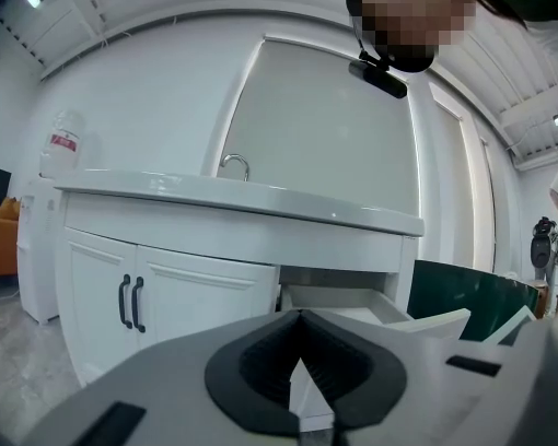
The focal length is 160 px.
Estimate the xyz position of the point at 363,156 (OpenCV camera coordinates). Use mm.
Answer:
(595, -484, 1049)

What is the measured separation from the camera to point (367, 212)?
0.317m

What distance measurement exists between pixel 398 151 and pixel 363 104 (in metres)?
0.490

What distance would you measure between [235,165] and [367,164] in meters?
0.889

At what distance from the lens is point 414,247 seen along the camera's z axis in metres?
0.328

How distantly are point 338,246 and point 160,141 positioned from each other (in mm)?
1053

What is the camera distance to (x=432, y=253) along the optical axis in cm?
87.9

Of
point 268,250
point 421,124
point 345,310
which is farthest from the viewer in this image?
point 421,124

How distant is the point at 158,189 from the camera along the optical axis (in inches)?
10.74

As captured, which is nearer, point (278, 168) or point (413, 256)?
point (413, 256)

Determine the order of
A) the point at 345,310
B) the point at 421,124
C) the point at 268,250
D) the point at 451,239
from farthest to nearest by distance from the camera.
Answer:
1. the point at 421,124
2. the point at 451,239
3. the point at 345,310
4. the point at 268,250

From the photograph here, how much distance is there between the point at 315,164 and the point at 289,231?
840mm

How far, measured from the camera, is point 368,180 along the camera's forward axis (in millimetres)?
1032

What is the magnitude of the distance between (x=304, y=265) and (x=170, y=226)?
0.883 ft

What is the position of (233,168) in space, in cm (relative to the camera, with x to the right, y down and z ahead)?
(-28.1, -33.2, 99.0)

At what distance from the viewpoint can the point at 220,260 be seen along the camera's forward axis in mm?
295

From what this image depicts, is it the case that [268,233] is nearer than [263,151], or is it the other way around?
[268,233]

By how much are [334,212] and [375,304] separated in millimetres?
269

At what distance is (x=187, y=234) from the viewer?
29.5cm

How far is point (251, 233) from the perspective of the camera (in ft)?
0.997

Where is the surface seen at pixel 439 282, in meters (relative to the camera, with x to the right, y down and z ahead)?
(0.468, 0.173, 0.336)

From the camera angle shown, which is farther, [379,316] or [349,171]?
[349,171]

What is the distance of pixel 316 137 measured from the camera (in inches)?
40.96
